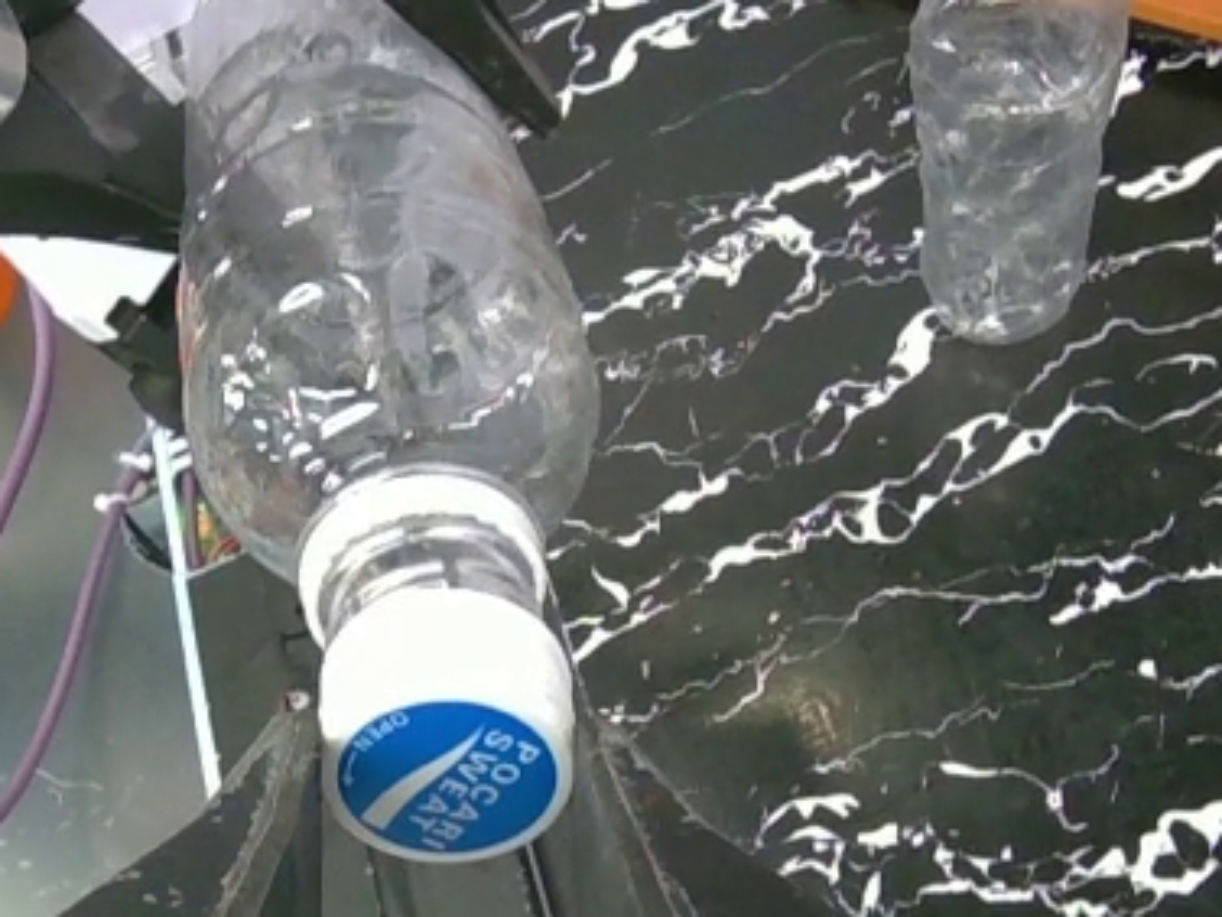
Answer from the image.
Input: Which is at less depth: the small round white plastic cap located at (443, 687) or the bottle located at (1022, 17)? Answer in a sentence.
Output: Between the small round white plastic cap located at (443, 687) and the bottle located at (1022, 17), the lens is nearest to the small round white plastic cap.
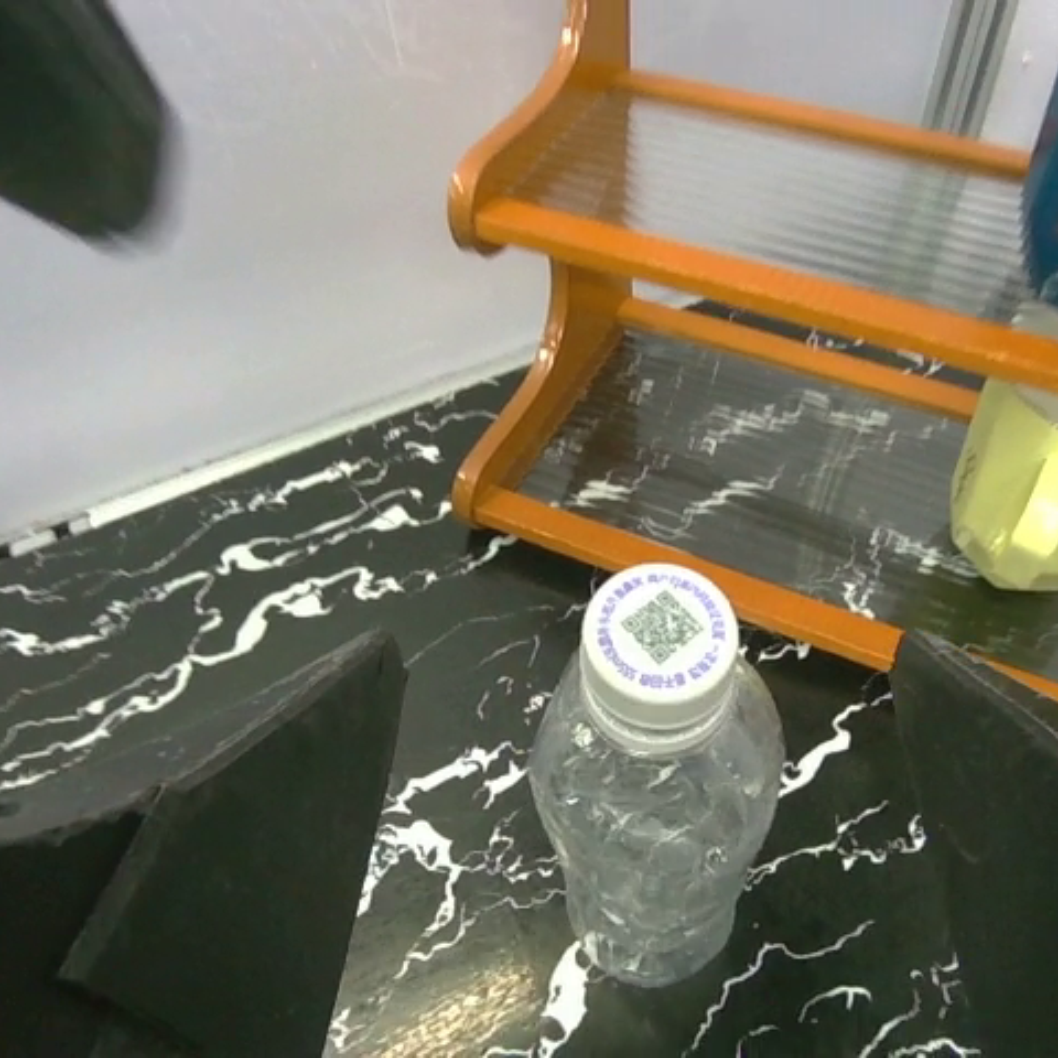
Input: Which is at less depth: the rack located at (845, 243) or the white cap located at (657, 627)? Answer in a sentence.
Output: Between the rack located at (845, 243) and the white cap located at (657, 627), the lens is nearest to the white cap.
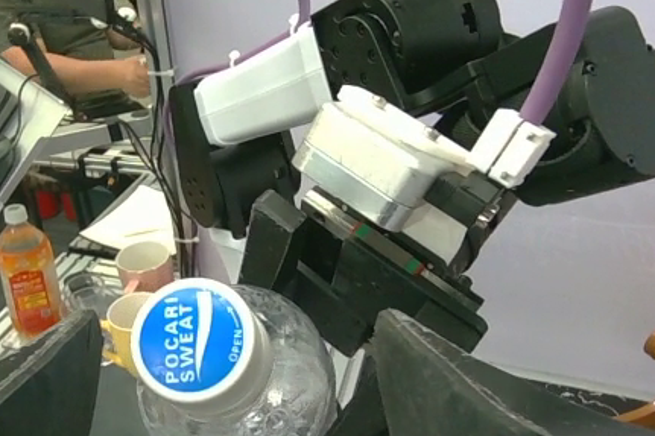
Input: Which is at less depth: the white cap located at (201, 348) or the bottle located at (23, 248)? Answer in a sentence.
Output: Between the white cap located at (201, 348) and the bottle located at (23, 248), the lens is nearest to the white cap.
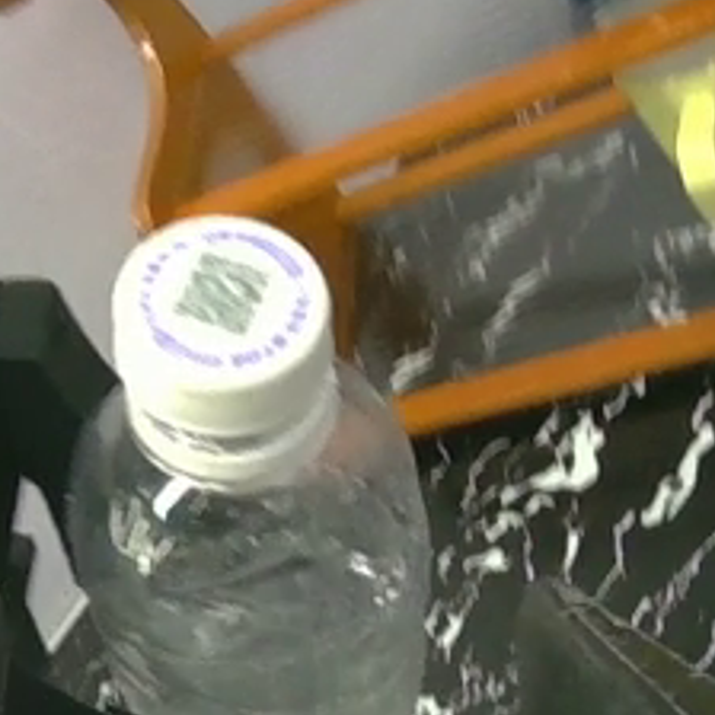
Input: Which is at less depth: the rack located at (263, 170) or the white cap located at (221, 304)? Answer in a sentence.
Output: Between the rack located at (263, 170) and the white cap located at (221, 304), the lens is nearest to the white cap.
